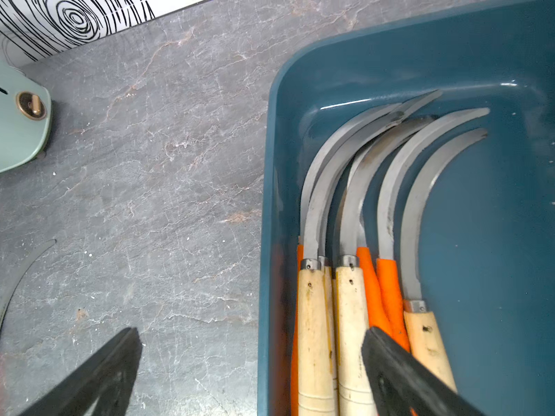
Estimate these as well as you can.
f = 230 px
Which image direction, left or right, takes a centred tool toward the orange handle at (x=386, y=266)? Right.
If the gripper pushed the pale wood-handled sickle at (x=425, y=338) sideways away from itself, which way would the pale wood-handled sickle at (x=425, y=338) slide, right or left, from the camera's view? Right.
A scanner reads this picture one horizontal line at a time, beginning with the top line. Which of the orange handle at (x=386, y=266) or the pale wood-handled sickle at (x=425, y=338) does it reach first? The orange handle.
